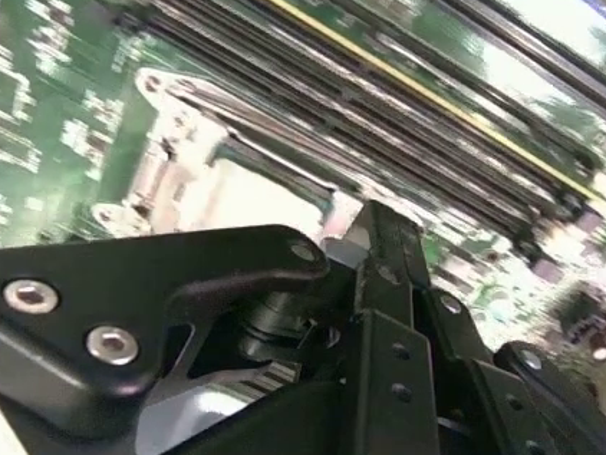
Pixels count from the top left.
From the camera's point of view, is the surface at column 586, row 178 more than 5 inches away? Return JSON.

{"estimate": true}

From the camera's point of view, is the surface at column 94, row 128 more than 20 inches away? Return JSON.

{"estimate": false}

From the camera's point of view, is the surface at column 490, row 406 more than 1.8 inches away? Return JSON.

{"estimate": true}

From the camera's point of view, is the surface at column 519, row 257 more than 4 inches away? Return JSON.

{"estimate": true}

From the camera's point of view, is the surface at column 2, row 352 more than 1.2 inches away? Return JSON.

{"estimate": true}

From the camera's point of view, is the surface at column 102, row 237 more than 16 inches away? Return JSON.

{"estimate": false}

